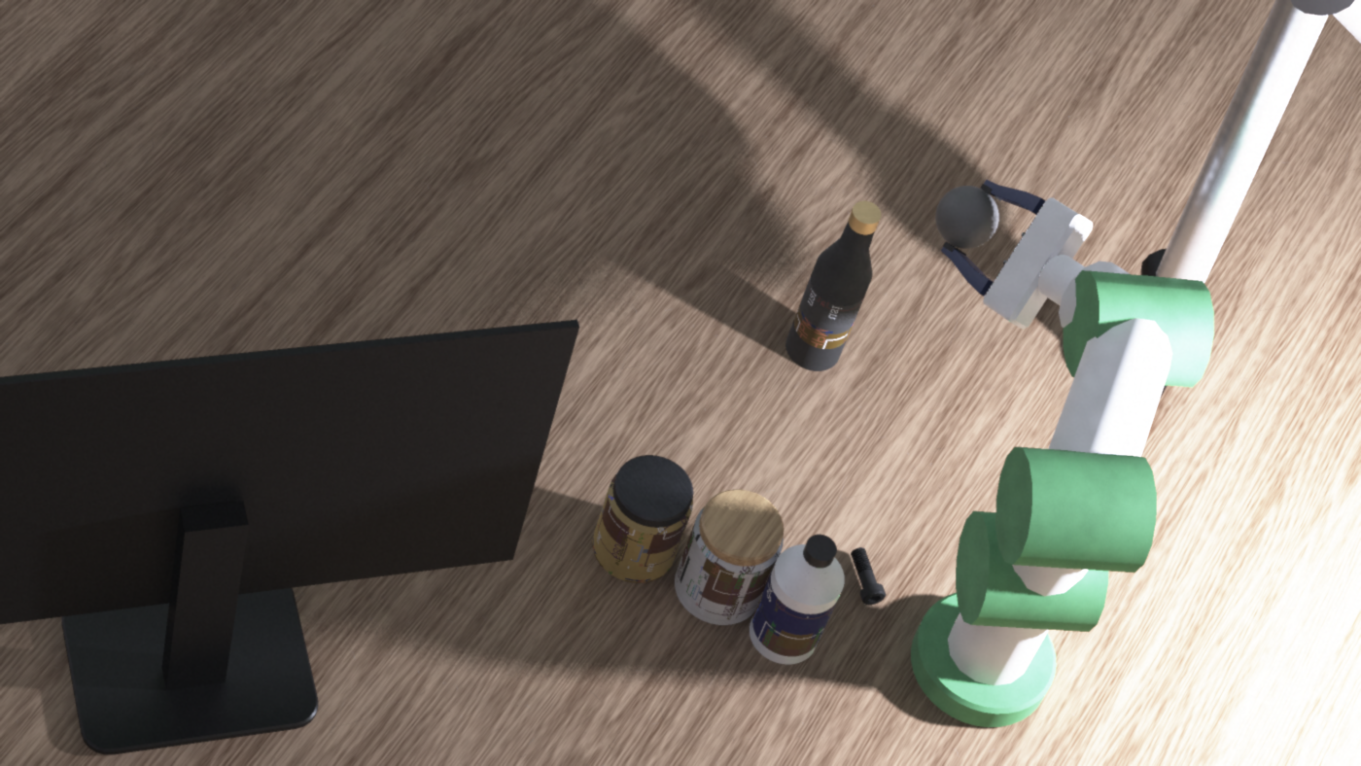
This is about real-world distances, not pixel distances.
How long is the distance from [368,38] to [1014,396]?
2.689 ft

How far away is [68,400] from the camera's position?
2.309m

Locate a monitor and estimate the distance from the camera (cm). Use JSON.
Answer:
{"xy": [255, 508], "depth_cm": 251.4}

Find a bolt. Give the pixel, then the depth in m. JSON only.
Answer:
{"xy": [867, 578], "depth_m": 2.899}

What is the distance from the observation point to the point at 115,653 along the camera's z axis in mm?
2689

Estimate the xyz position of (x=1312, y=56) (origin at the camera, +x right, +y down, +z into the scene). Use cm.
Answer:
(76.9, -39.7, 351.2)

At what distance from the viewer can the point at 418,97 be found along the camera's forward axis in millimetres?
3183

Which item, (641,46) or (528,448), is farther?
(641,46)

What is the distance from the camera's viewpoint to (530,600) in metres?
2.827

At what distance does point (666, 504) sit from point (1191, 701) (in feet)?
1.908

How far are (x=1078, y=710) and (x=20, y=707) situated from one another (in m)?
1.029

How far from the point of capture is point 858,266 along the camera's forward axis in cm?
294.5

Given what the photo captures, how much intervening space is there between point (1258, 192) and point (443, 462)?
1239 millimetres

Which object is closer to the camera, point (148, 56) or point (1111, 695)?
point (1111, 695)

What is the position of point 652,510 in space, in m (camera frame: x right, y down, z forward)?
(-0.027, 0.123, 2.779)

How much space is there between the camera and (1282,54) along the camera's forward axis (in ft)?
8.878

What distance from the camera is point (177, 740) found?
265.0cm

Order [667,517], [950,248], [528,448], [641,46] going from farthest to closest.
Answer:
[641,46]
[950,248]
[667,517]
[528,448]

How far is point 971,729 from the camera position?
2.842 metres
